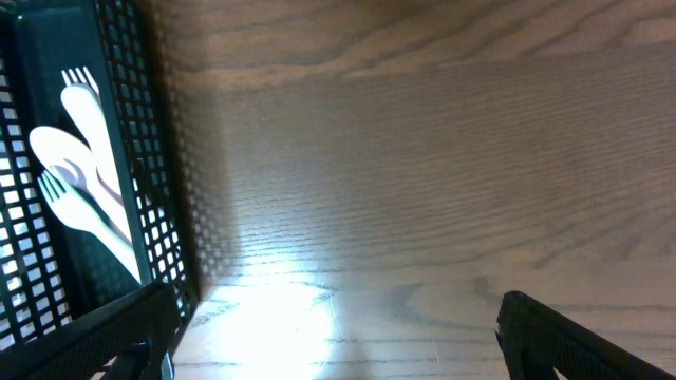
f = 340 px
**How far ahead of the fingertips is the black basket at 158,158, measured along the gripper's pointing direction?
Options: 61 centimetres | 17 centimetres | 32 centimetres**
17 centimetres

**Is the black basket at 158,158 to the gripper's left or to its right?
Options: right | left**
left

